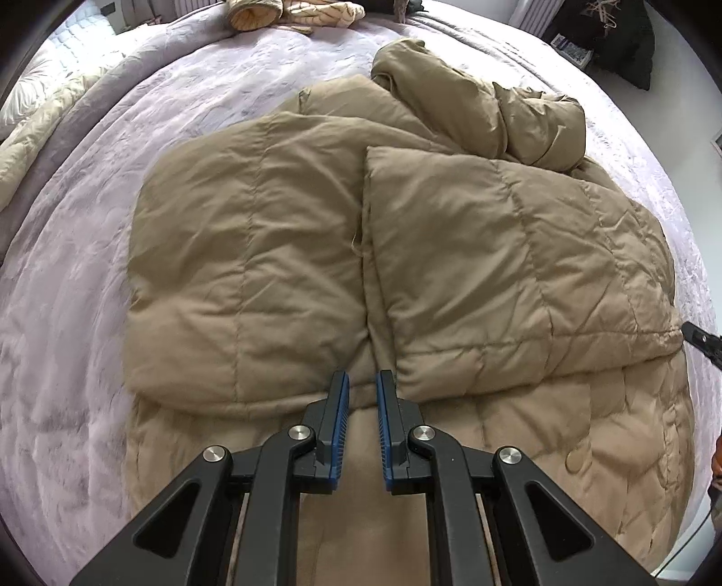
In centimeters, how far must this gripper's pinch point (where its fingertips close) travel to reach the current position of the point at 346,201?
8.7

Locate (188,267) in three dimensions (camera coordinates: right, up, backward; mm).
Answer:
(-90, 19, -122)

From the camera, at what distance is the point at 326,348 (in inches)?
4.78

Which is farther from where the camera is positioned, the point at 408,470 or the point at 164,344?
the point at 164,344

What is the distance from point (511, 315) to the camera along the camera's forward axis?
0.418ft

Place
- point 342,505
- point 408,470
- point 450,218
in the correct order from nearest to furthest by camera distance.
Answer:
point 408,470
point 342,505
point 450,218

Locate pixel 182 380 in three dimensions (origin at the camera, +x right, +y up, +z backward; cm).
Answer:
(-8.7, -3.6, -10.9)

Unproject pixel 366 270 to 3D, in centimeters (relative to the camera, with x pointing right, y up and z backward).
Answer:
(0.1, 1.7, -13.4)

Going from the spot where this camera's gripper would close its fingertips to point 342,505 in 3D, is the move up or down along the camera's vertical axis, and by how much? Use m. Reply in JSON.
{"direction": "down", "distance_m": 0.054}

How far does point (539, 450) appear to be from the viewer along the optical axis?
111mm

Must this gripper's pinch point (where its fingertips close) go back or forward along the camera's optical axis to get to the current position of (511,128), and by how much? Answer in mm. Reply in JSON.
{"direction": "forward", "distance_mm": 41}

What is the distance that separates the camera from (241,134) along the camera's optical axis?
4.90 inches

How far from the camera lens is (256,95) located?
0.212m

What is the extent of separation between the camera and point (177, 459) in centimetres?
10.0

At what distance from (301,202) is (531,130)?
0.206 m

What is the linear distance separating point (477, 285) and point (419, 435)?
0.082 metres

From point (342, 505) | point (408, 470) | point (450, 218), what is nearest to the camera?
point (408, 470)

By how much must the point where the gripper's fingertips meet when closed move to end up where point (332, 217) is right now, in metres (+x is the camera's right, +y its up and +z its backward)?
(-0.015, 0.078, 0.000)

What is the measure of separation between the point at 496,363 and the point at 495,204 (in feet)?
0.280

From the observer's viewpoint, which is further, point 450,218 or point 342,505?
point 450,218

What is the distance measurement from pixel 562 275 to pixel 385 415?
0.445ft

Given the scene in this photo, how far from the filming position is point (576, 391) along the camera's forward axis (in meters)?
0.125

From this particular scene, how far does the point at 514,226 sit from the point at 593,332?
85mm

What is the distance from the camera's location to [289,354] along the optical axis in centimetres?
11.7

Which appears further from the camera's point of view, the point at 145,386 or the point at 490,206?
the point at 490,206

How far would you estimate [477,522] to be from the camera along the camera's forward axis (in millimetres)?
42
